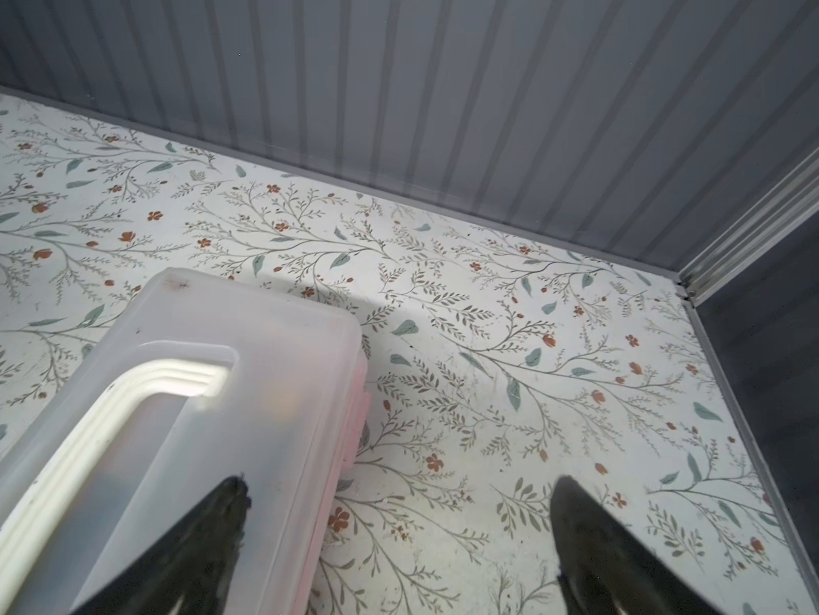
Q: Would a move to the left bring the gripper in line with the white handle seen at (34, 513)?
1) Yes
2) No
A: 1
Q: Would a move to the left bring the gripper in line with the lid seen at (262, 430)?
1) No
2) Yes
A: 2
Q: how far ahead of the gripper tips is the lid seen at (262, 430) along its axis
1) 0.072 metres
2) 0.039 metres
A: 1
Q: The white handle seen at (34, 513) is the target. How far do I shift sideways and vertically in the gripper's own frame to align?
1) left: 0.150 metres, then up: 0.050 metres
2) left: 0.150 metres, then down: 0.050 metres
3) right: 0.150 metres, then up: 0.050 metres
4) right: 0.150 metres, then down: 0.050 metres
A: 2
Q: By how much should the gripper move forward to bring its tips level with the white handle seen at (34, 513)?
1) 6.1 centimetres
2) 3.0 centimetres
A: 2
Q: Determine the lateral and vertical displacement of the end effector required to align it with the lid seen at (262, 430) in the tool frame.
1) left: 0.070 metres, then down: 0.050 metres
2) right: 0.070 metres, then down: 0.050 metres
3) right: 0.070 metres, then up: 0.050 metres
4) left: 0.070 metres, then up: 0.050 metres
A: 1
